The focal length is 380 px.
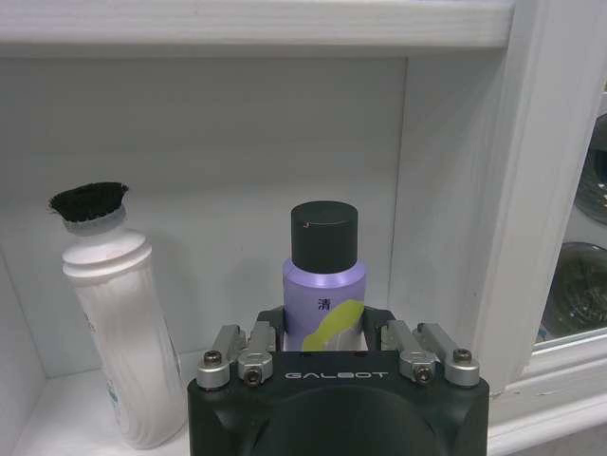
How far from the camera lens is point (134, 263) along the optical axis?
0.567ft

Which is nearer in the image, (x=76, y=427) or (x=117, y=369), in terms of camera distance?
(x=117, y=369)

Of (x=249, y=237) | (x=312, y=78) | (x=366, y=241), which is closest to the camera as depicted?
(x=312, y=78)

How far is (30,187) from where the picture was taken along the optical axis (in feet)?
0.703

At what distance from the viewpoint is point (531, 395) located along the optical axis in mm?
237

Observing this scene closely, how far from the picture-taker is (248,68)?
0.733ft

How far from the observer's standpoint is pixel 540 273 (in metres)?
0.197

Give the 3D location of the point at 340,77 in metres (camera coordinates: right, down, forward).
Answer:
(0.023, -0.100, 0.241)

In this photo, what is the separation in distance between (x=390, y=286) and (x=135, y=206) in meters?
0.207

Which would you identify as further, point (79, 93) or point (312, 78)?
point (312, 78)

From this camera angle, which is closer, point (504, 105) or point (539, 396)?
point (504, 105)

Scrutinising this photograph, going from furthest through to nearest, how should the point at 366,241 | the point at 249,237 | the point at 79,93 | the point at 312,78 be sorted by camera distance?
the point at 366,241 → the point at 249,237 → the point at 312,78 → the point at 79,93

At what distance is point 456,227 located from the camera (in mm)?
219

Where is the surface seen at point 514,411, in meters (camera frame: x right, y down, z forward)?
(0.134, 0.115, 0.238)

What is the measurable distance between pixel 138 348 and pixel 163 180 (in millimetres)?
103

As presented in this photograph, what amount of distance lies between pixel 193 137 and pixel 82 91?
0.206ft

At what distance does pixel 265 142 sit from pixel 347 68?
0.235 ft

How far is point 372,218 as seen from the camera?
0.946ft

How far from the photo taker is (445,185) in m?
0.226

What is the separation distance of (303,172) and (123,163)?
0.114m

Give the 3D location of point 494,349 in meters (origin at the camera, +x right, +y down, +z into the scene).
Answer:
(0.107, 0.066, 0.210)

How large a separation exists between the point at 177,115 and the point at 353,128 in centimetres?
11.5

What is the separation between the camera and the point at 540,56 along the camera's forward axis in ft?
0.503
